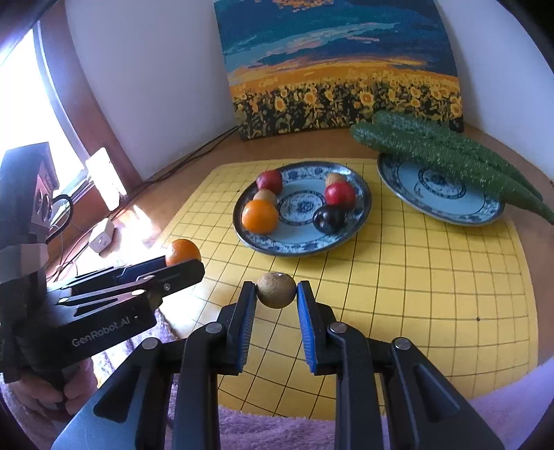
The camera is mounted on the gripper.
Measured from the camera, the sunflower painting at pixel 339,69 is 304 millimeters away.
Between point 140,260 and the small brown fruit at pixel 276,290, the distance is 243 millimeters.
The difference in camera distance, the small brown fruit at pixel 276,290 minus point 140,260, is -143 millimeters.
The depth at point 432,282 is 136 millimeters.
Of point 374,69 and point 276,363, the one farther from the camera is point 374,69.
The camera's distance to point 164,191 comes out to 387 millimeters.
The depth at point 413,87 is 273 millimeters.
